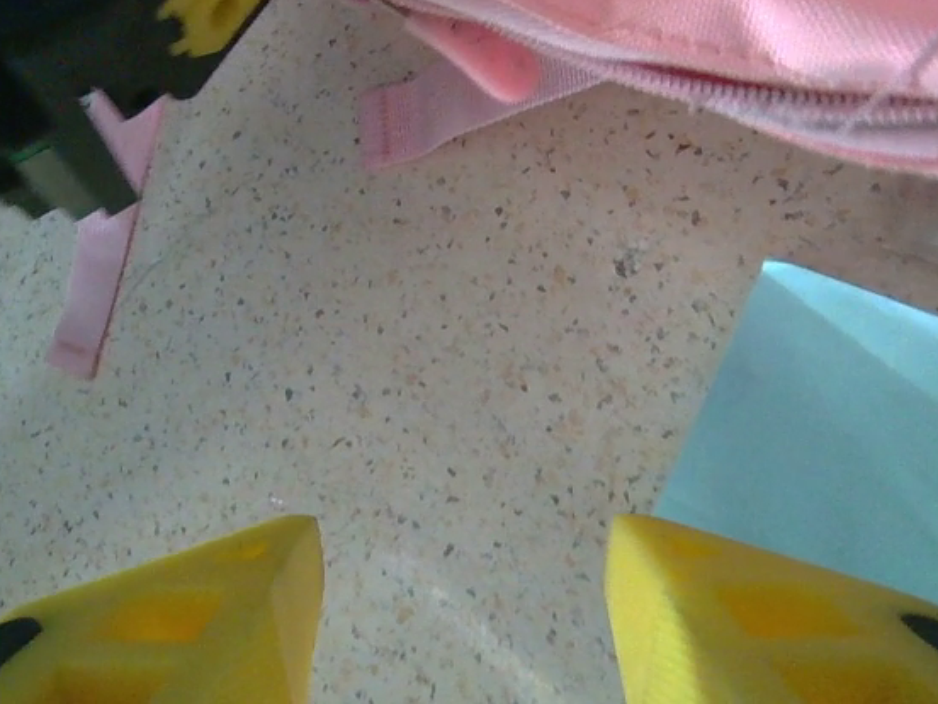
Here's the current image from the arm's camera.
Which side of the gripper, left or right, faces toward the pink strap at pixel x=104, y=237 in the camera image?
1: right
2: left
2: left

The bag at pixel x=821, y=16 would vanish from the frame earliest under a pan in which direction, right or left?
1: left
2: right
1: left

